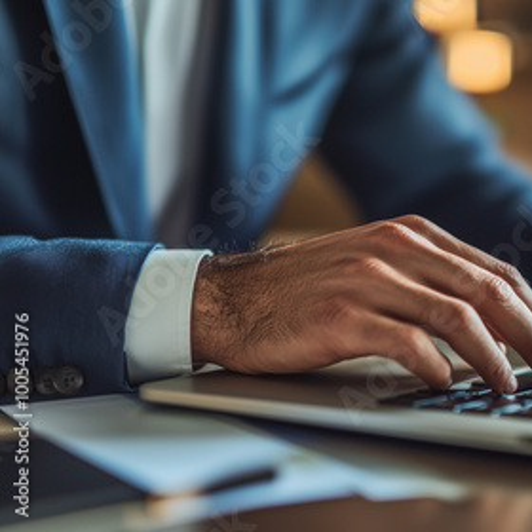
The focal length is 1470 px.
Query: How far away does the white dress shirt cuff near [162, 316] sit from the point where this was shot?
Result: 0.703m.
